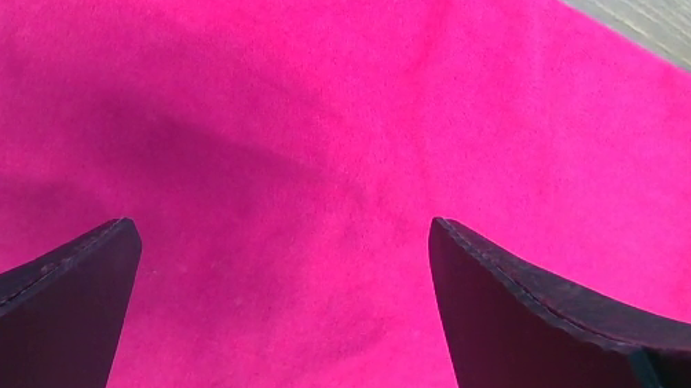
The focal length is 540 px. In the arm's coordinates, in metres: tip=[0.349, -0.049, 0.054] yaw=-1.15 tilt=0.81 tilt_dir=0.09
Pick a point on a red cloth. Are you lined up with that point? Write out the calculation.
Red cloth: at (225, 40)
Where the gripper would land if lowered straight down: (249, 203)
Offset right in the picture: about -0.008 m
Offset up in the picture: about 0.055 m
Picture right, in the arm's axes = (cos(yaw), sin(yaw)) = (cos(-1.15), sin(-1.15)) = (0.408, -0.913)
Picture up, in the arm's axes = (-sin(yaw), cos(yaw)) = (0.913, 0.408)
Move = offset right * picture right + offset up * picture up = -0.008 * (0.408, -0.913) + 0.055 * (0.913, 0.408) = (0.047, 0.030) m
Goal = tip + move = (0.349, -0.049) + (0.047, 0.030) = (0.396, -0.019) m
Distance to move = sqrt(0.047^2 + 0.030^2) = 0.056 m
Lined up (within 0.02 m)? 0.056 >= 0.02, so no
